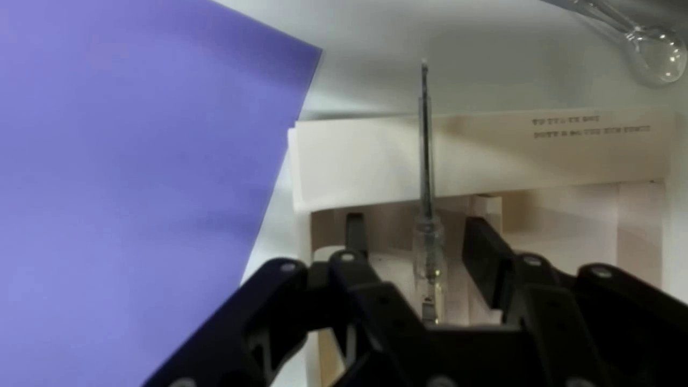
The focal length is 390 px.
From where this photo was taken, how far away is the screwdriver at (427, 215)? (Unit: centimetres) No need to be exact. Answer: 17 cm
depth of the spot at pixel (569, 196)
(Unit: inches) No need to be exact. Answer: 8 in
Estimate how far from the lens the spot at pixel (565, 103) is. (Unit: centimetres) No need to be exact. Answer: 21 cm
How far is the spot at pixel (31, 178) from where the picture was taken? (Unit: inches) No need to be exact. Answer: 6 in
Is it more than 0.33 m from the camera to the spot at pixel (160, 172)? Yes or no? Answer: No
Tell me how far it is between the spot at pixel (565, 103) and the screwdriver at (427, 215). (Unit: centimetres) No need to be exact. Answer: 11 cm
